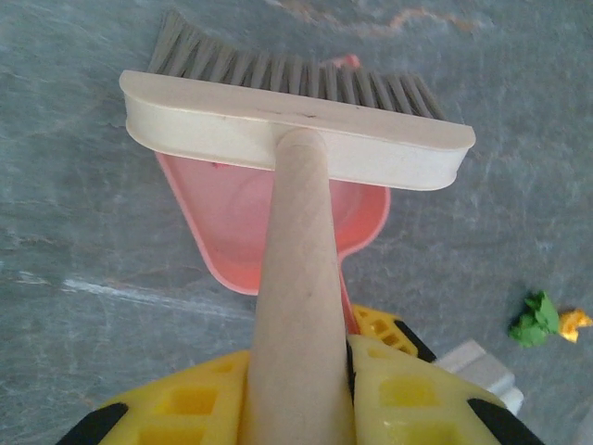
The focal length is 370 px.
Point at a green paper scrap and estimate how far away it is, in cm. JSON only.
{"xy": [540, 320], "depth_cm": 41.3}
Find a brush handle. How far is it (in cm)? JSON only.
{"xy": [299, 402], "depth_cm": 6.7}
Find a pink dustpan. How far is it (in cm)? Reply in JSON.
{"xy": [223, 199], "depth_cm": 24.3}
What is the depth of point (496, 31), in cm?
29.1
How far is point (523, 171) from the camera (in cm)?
35.5
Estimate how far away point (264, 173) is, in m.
0.249
